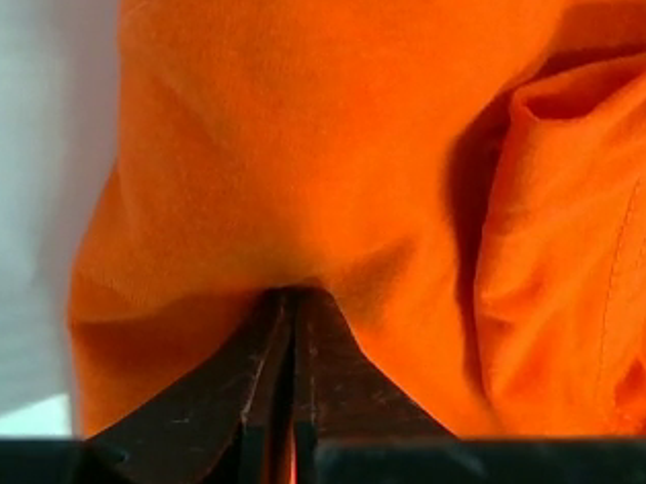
I'd like to know which is nearer the camera: pixel 485,210 or pixel 499,9. Format: JSON Answer: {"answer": "pixel 499,9"}
Which of pixel 581,396 and pixel 388,269 is the camera farther from? Format: JSON Answer: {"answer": "pixel 581,396"}
Pixel 83,429 or pixel 89,78: which one is nearer the camera? Format: JSON Answer: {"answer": "pixel 89,78"}
